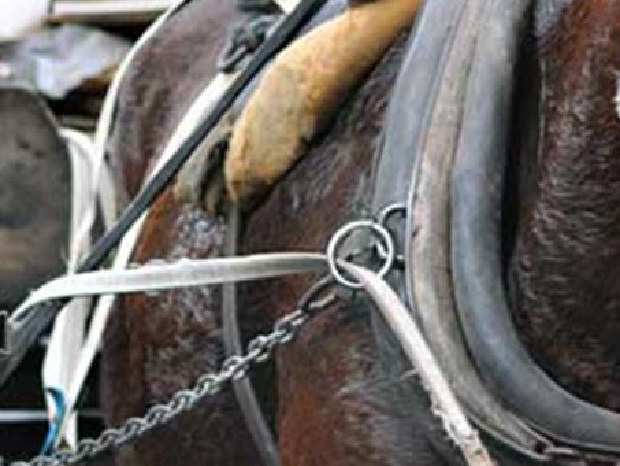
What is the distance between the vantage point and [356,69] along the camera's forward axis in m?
6.60

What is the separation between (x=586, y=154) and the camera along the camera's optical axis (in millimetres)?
5637

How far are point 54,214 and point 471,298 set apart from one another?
380 centimetres

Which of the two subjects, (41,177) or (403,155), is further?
(41,177)

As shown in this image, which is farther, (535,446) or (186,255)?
(186,255)

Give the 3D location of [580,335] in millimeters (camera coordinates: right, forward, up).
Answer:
(302, 5733, -114)

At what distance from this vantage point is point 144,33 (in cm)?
966

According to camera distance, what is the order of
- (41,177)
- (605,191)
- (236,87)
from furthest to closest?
(41,177)
(236,87)
(605,191)

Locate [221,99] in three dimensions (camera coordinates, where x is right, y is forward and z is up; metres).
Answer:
(-0.13, 7.37, 0.19)

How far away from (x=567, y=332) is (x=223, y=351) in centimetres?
151

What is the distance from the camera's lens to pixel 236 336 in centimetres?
691

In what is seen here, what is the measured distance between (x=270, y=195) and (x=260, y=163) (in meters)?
0.13

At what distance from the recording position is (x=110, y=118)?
879 cm

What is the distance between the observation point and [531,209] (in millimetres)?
5809

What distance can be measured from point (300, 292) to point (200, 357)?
0.92 meters

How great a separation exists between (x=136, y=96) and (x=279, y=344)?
7.77ft

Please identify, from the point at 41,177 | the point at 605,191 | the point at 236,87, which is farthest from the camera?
the point at 41,177

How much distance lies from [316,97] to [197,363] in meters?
0.95

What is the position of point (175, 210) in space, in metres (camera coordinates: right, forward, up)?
(-0.20, 7.59, 0.03)

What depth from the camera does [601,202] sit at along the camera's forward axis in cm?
563

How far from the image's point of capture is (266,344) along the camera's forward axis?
6.30 metres

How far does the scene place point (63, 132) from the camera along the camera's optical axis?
950cm

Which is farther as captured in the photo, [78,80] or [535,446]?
[78,80]
